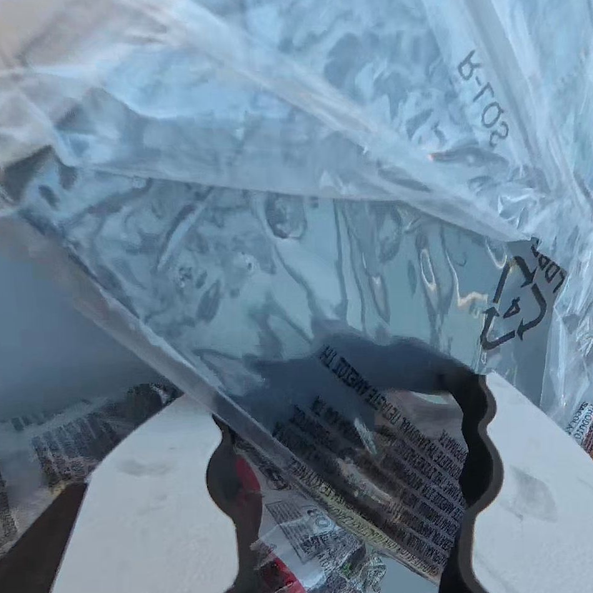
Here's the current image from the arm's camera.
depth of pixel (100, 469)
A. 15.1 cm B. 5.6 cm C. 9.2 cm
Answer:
C.
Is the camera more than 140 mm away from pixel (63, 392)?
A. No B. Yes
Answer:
B.
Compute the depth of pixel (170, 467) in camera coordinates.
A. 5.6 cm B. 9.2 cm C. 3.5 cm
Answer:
B.
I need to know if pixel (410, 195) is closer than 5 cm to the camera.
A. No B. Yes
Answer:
A.
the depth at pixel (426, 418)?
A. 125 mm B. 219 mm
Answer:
A.
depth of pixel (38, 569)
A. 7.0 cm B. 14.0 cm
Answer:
A.
